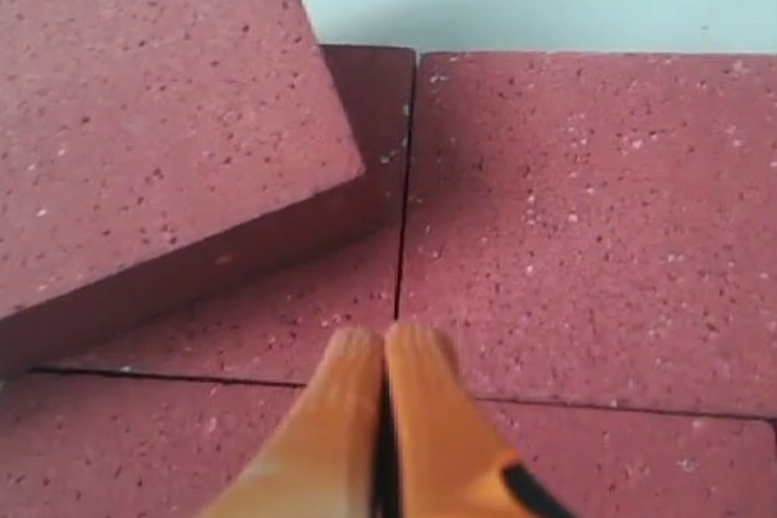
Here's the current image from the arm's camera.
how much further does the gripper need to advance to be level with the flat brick Estimated 13.5 cm.
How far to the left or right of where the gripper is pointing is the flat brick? Roughly 3.5 cm left.
